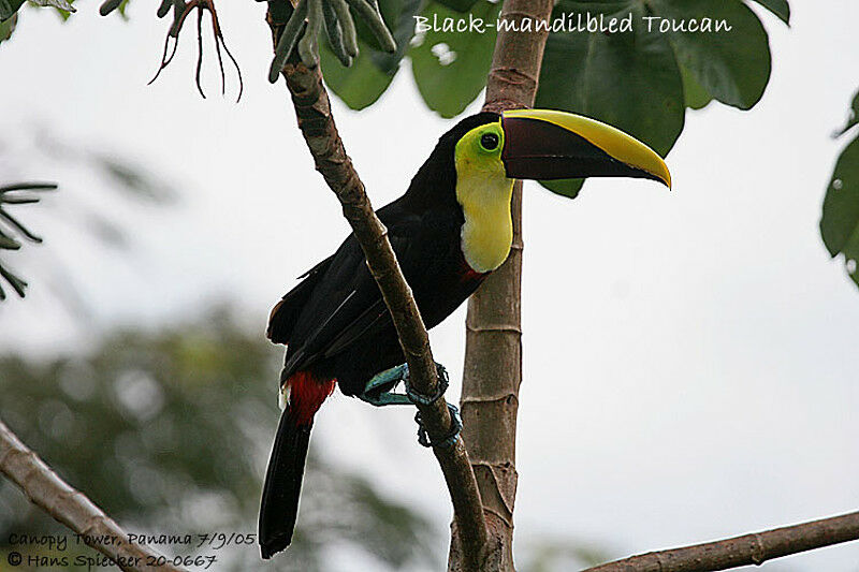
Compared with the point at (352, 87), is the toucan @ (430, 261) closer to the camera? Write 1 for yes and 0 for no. 1
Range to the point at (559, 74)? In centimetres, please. Its depth is about 172.7 cm.
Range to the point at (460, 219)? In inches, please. Approximately 57.4 in.
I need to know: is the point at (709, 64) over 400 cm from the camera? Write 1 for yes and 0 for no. 0
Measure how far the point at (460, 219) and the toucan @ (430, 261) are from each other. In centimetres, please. About 5.2 cm.
